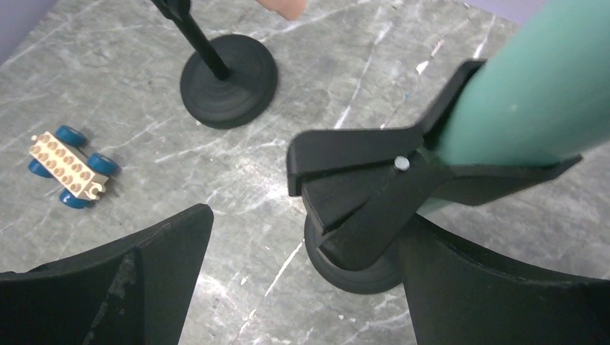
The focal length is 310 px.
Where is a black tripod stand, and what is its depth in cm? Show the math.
Pixel: (229, 73)
Opposite edges: (185, 66), (260, 43)
Size in pixels = √((260 − 185)² + (66 − 43)²) = 78 px
Actual size ≈ 9.4 cm
Distance from the camera = focal length × actual size ÷ size in pixels = 310 × 9.4 ÷ 78 = 37.4 cm
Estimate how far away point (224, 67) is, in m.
0.334
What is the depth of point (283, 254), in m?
0.306
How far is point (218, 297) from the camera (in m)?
0.307
